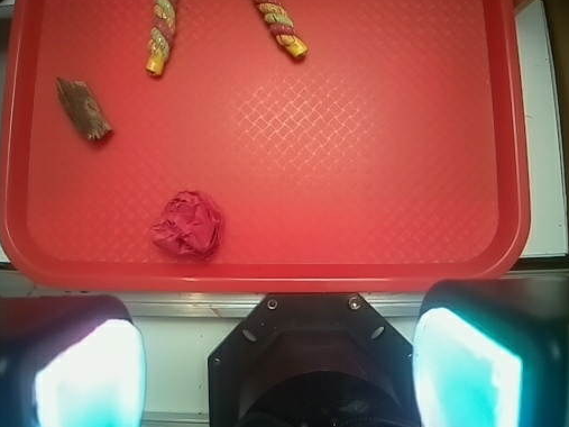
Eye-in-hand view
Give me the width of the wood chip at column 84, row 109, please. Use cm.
2.5 cm.
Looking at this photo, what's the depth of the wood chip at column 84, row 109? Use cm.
28.6 cm.
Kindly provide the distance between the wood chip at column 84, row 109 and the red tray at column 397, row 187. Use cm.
25.4 cm.
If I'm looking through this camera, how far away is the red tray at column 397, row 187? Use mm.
290 mm.
